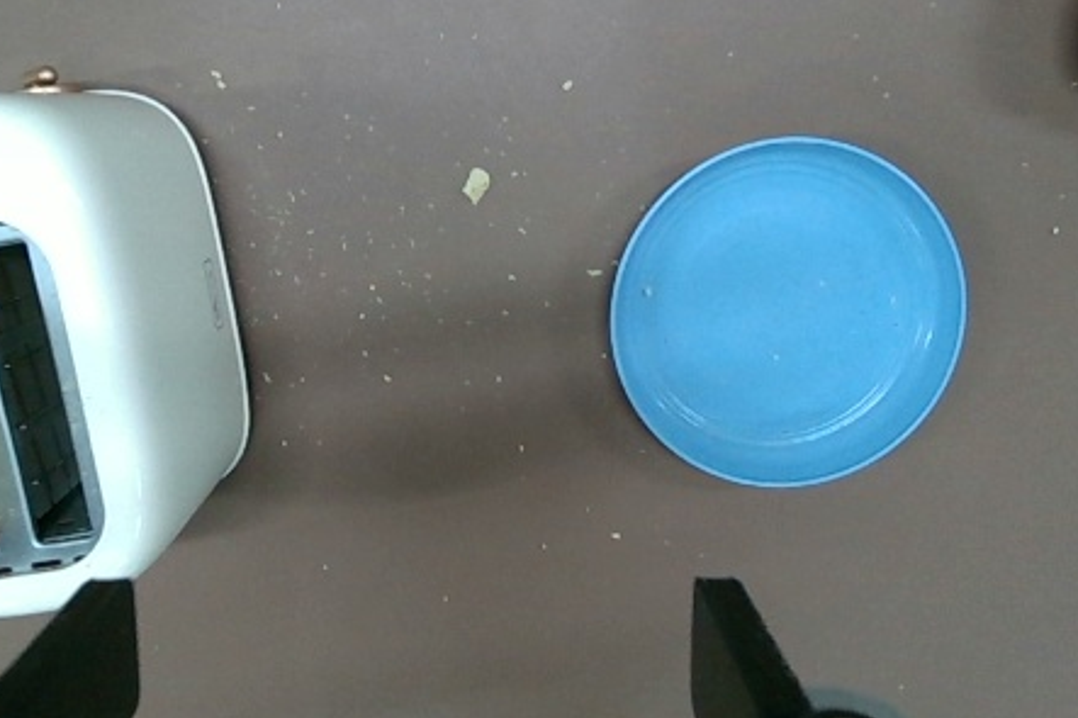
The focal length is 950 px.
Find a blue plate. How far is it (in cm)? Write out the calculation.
Location: (792, 285)
Edges: (612, 311), (964, 311)
Size in pixels = 964 - 612 = 352 px
Real size: about 19.6 cm
Depth = focal length * real size / size in pixels = 950 * 19.6 / 352 = 52.9 cm
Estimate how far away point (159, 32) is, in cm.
52.2
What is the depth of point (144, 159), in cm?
44.6
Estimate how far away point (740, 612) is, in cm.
13.5
